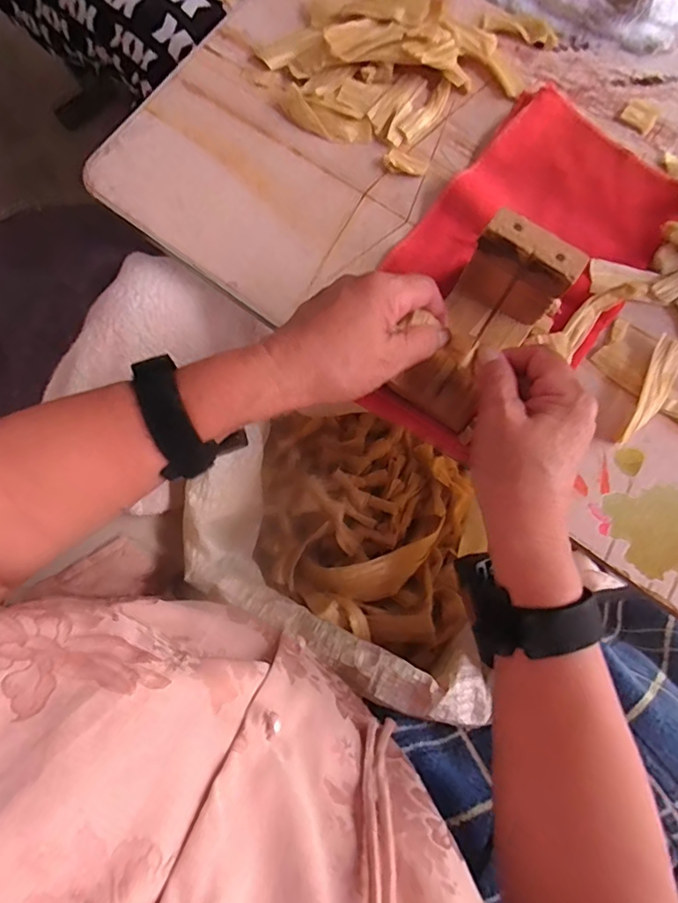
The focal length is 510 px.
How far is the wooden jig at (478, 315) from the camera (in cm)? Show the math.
Edges: (546, 231), (430, 418)
Physical span ≈ 13.8 cm
Span in pixels = √((546 - 430)² + (418 - 231)²) = 220 px
Distance from the camera = focal length × physical span / span in pixels = 510 × 13.8 / 220 = 32.0 cm
